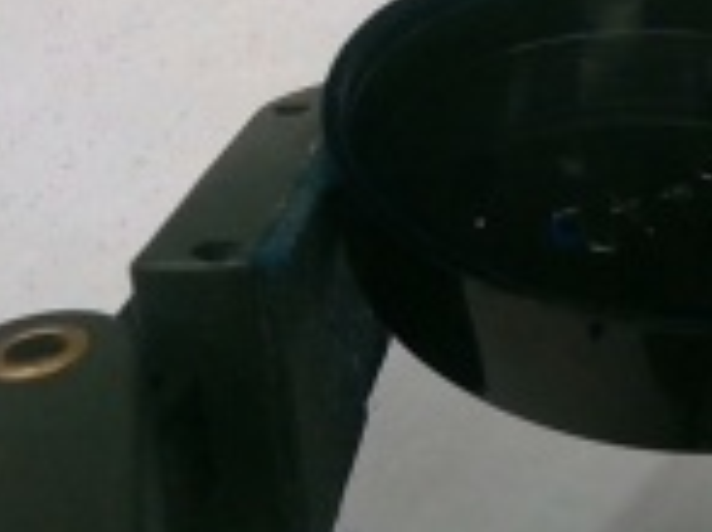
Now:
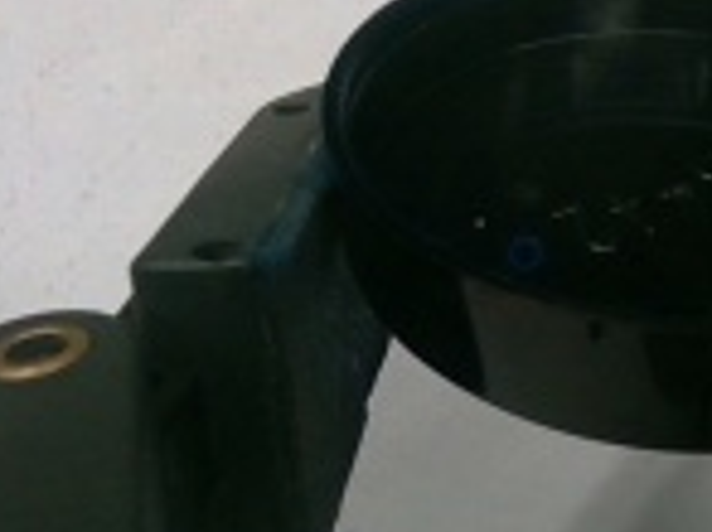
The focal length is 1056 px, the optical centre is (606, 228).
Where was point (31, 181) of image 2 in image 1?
[89, 145]
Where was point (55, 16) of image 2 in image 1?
out of view
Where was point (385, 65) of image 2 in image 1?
on the gripper
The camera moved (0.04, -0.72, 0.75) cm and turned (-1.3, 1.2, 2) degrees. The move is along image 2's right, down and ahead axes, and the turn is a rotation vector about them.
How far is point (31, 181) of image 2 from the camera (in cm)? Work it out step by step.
In image 1: (89, 145)
Lens distortion: small
Corrected for the turn = (89, 145) rotated by (1.3, -1.2, -2) degrees = (57, 139)
Disparity in y = 139 − 181 = -42 px
Pixels from centre = 139 − 228 = -89 px
Depth = (focal length × move down − pixels from centre × move ahead) / disparity = (1056 × (-0.72) − (-89) × 0.75) / (-42) = (-760.32 − (-66.75)) / (-42) = -693.57 / (-42) = 16.5 cm
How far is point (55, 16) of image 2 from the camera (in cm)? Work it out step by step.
In image 1: out of view, so can't triangulate
Depth by eye ≈ 18.2 cm
